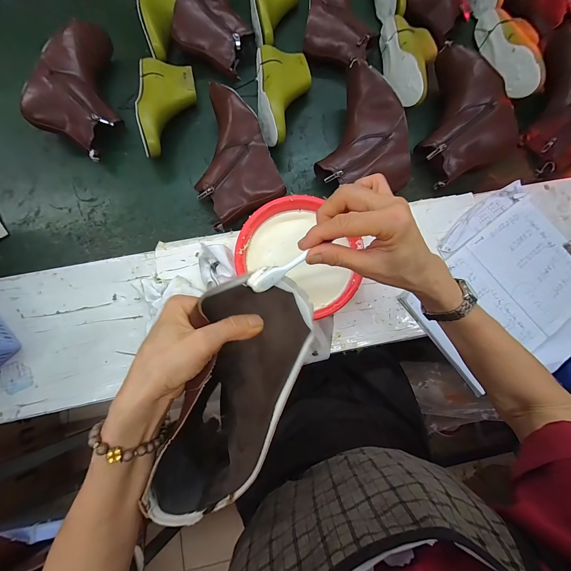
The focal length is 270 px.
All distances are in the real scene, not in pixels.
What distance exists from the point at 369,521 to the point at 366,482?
0.045 m

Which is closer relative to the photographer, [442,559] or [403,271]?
[442,559]

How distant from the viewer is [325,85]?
614 millimetres

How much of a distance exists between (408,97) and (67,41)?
68.7 centimetres

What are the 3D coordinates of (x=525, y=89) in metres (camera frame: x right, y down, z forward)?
(0.490, -0.401, 0.558)

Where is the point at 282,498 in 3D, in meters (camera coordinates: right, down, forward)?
(-0.003, 0.219, 0.281)

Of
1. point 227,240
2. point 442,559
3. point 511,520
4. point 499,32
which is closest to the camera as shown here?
point 442,559

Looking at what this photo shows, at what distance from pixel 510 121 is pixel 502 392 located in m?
0.483

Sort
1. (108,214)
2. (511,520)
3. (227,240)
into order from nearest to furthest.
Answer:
(511,520) < (227,240) < (108,214)

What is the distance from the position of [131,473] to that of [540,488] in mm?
359

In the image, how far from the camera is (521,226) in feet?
1.656

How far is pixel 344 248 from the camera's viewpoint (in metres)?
0.262

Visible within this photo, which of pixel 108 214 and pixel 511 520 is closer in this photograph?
pixel 511 520

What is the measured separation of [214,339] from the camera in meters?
0.229

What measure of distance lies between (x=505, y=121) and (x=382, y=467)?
1.989 feet

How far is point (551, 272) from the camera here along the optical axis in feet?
1.602

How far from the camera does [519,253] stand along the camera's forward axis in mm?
493

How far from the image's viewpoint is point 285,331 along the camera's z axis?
255 millimetres

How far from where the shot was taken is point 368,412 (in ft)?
1.481

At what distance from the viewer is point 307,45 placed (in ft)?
1.894

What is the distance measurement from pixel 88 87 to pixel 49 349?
19.90 inches

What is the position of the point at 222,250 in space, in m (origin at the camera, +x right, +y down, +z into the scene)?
(-0.103, -0.058, 0.449)

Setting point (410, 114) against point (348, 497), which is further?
point (410, 114)
